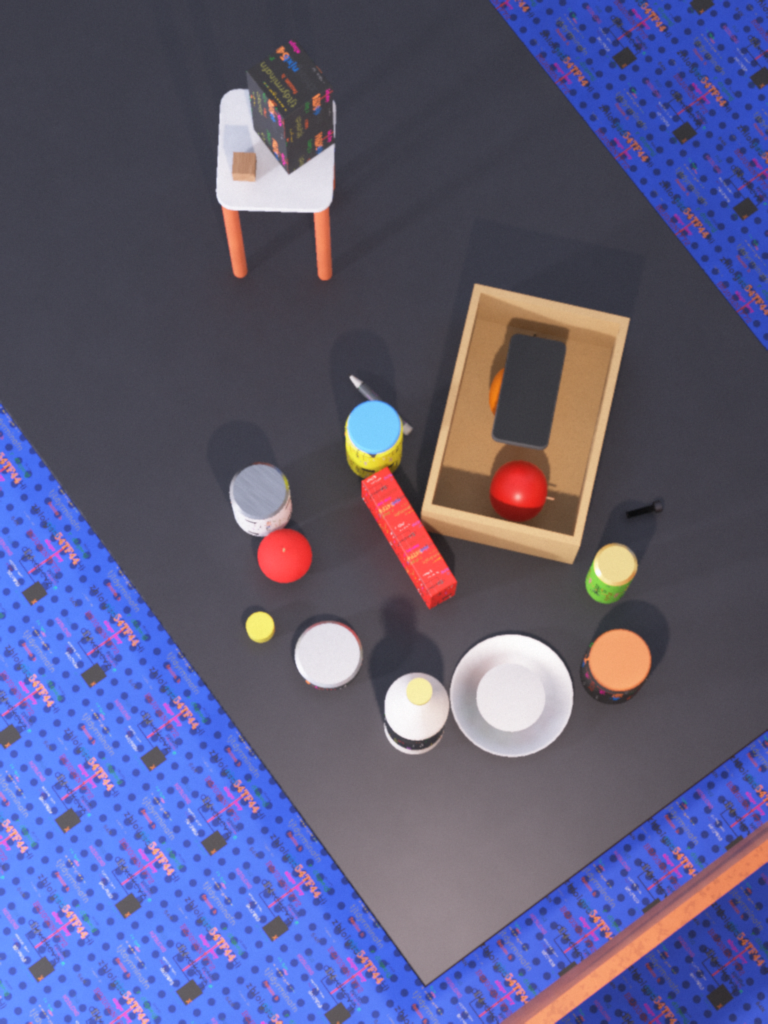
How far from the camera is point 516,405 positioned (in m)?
3.20

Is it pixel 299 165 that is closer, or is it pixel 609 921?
pixel 299 165

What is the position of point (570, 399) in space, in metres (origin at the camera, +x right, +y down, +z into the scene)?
(0.242, -0.146, 3.299)

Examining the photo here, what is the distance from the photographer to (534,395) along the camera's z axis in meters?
3.21

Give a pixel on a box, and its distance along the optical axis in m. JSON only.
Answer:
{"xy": [291, 106], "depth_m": 2.868}

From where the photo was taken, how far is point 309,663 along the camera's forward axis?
3.19 metres

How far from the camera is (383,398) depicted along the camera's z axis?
3.30 meters

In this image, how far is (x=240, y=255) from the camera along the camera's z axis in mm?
3246

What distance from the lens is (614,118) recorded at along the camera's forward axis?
4.05 m

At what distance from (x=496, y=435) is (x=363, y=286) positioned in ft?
0.98

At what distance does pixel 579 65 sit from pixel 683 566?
3.712 feet

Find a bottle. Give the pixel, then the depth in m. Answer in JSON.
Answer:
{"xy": [416, 713], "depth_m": 2.980}

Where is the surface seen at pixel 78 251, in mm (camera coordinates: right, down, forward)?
(-402, -342, 3340)

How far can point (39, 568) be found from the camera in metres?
3.89

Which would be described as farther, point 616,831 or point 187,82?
point 187,82

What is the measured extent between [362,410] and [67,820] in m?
1.00

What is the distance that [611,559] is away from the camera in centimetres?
312.2

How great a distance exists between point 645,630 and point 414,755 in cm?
33.5

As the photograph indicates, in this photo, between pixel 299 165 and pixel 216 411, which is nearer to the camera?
pixel 299 165
